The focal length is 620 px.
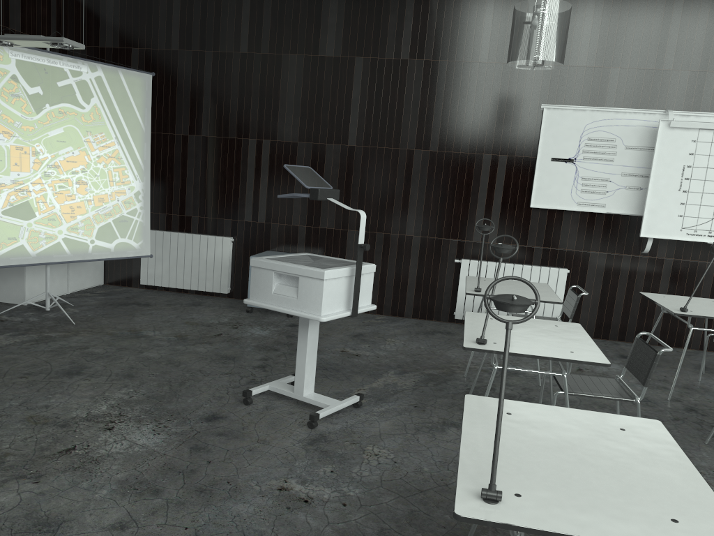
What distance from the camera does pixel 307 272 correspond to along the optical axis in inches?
135

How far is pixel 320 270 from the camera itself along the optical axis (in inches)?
133

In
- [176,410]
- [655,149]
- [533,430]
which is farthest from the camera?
[655,149]

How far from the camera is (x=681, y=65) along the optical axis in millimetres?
5768

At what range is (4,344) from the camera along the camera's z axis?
4.67 metres

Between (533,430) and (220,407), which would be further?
(220,407)

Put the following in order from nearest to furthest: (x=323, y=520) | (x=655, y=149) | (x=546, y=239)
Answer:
(x=323, y=520)
(x=655, y=149)
(x=546, y=239)

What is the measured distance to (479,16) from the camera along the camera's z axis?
6.06 meters

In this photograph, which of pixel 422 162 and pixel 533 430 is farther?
pixel 422 162

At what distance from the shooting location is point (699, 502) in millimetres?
1655

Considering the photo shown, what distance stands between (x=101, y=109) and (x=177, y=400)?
3.15 m

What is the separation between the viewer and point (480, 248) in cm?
631

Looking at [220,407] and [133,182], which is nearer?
[220,407]

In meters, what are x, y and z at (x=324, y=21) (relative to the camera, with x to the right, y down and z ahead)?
(-0.33, -2.53, 6.34)

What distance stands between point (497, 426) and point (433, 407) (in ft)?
8.06

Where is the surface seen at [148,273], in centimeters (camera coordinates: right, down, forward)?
(-235, 7, 695)

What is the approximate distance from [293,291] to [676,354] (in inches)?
166

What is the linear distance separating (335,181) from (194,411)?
3398 mm

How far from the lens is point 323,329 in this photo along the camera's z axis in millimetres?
5825

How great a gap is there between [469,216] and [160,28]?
387 cm

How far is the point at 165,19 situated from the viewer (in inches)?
261

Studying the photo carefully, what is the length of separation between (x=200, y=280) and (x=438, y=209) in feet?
8.94

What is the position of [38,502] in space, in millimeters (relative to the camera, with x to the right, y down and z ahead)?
(-1346, 989, 2614)
